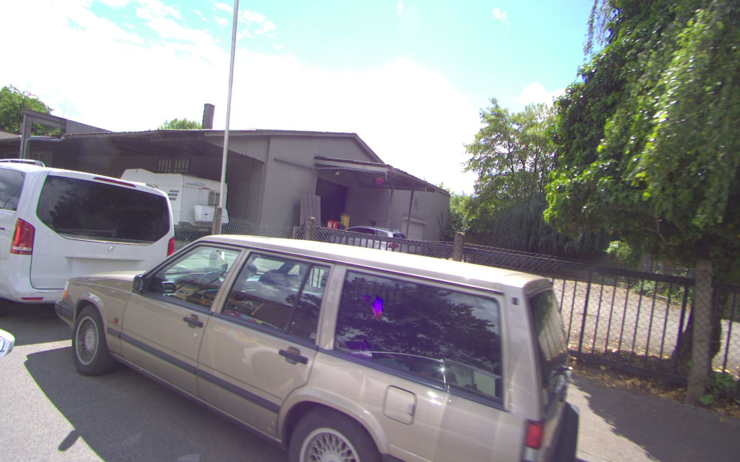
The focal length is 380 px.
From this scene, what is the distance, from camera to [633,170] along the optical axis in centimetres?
392

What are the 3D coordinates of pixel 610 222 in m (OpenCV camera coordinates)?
(3.09, -0.23, 4.92)

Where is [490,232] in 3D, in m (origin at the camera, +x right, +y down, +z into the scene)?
(10.36, -0.76, 33.26)

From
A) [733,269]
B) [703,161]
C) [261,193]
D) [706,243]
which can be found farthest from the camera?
[261,193]

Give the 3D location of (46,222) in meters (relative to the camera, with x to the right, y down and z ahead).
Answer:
(-3.67, -0.20, 4.29)

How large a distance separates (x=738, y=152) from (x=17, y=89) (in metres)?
75.5

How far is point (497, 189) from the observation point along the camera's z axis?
32678 mm

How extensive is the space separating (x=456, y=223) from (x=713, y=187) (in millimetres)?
33507

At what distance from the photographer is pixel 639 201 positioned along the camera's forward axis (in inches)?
155

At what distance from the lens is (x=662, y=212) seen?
3.82 meters

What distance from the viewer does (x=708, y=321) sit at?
168 inches

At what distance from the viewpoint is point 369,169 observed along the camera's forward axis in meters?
18.1

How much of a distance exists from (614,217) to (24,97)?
225 feet

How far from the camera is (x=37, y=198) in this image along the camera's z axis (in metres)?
4.24

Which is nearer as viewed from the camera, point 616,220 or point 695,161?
point 695,161

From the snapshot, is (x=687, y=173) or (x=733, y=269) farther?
(x=733, y=269)

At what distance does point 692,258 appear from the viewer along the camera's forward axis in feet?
16.6

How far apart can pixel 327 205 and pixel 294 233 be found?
3.73 metres

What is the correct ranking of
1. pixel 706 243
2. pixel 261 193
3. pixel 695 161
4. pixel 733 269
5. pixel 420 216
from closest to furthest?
pixel 695 161 → pixel 733 269 → pixel 706 243 → pixel 261 193 → pixel 420 216

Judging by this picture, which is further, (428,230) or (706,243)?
(428,230)

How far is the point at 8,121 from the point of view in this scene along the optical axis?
1939 inches

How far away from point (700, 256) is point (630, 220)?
0.96 m

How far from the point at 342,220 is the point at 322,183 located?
98.8 inches
